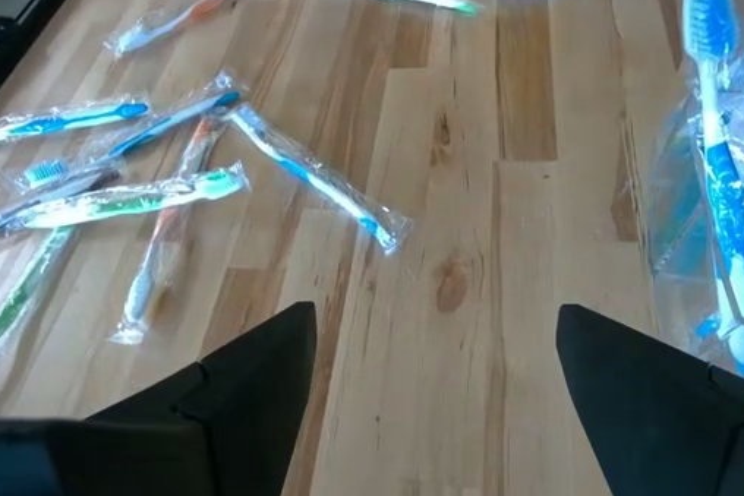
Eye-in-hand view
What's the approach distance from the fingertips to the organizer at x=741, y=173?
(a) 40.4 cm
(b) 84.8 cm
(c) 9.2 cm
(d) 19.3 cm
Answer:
c
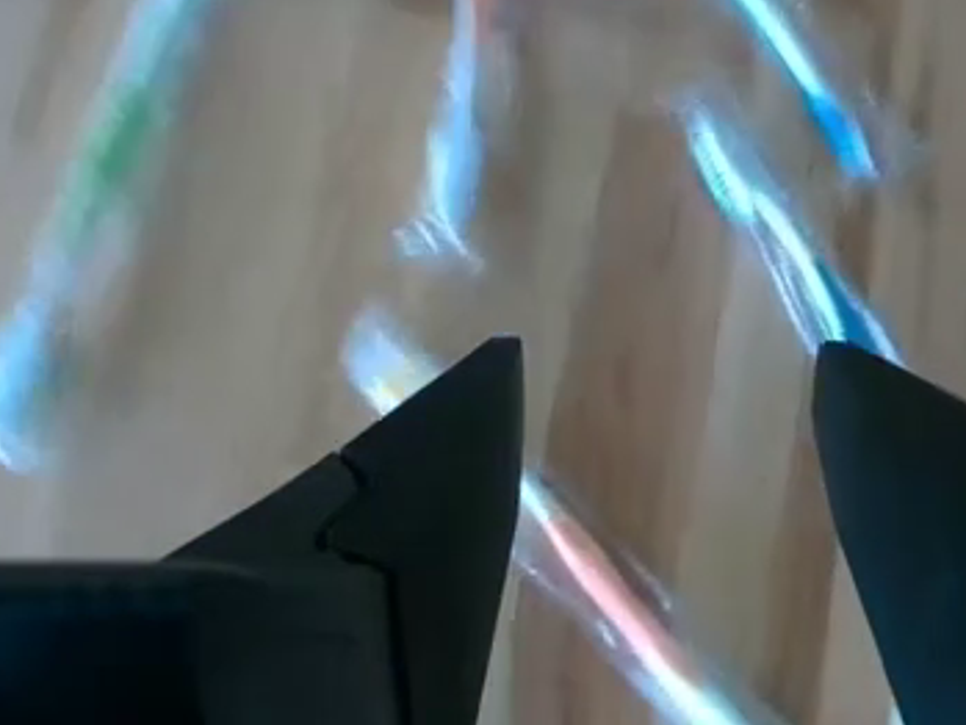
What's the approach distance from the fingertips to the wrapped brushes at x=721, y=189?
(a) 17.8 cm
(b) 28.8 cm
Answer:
a
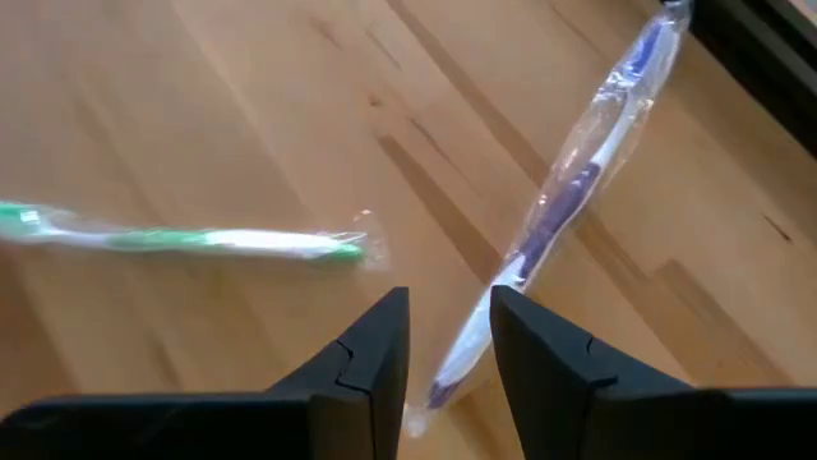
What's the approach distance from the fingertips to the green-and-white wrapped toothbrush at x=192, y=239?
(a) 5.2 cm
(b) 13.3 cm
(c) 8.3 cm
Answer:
c
